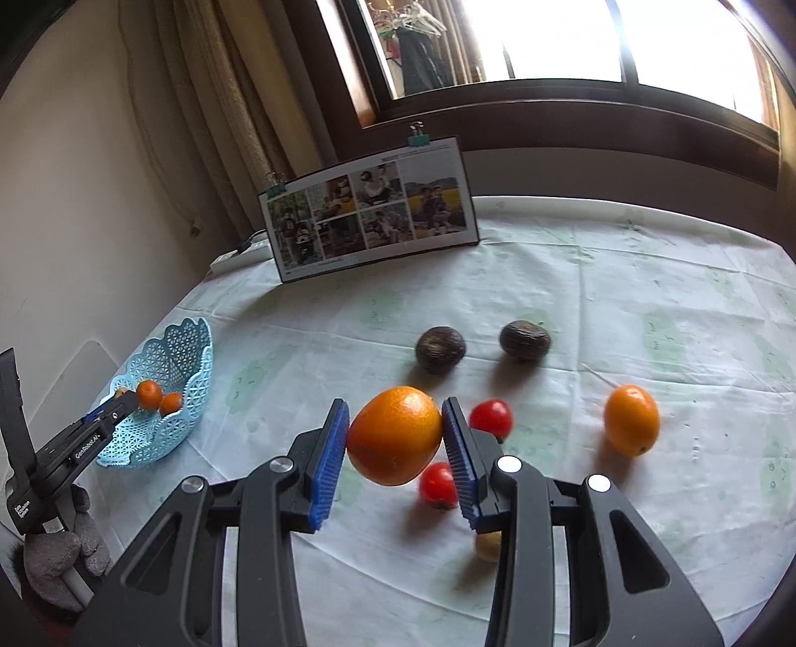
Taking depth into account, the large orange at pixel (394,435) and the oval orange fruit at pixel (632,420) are 13 centimeters apart.
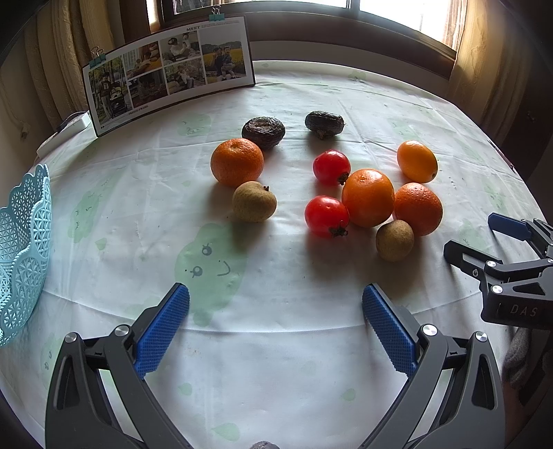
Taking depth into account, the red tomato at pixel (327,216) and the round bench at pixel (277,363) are 8 centimeters apart.
